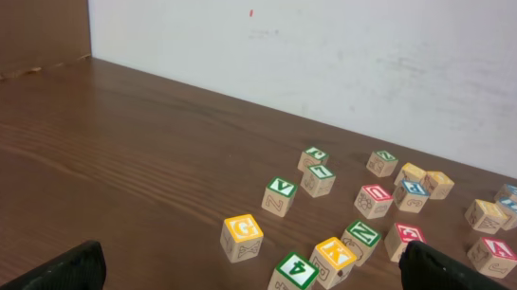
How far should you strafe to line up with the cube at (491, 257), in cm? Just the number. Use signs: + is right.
+26.0
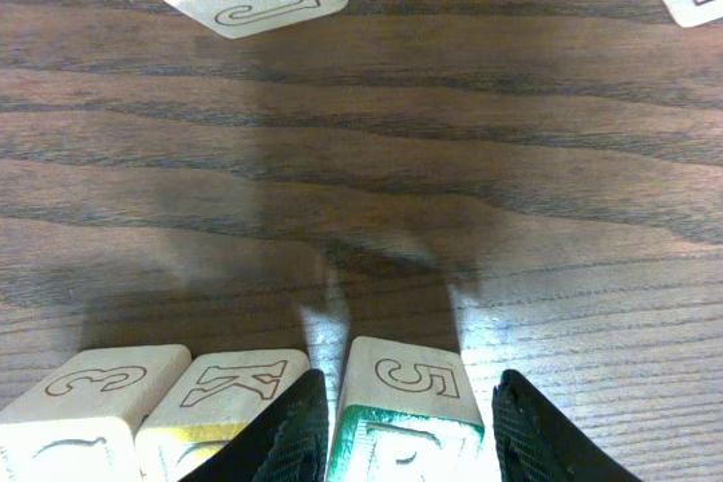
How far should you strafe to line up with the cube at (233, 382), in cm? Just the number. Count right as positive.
-3.9
